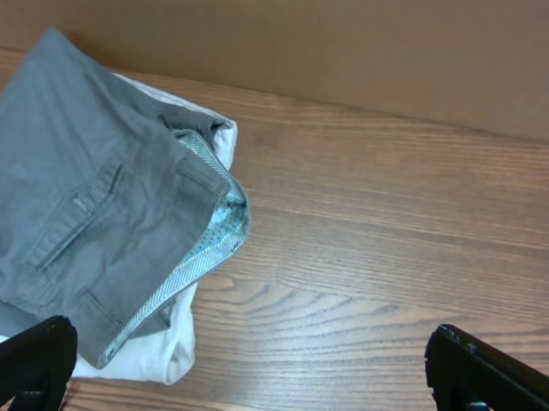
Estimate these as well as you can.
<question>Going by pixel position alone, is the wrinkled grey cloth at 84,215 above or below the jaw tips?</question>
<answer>above</answer>
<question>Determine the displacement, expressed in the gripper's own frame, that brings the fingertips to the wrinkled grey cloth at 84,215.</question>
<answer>left 15.2 cm, down 8.0 cm, forward 22.3 cm</answer>
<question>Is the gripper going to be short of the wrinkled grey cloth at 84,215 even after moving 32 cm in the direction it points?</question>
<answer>no</answer>
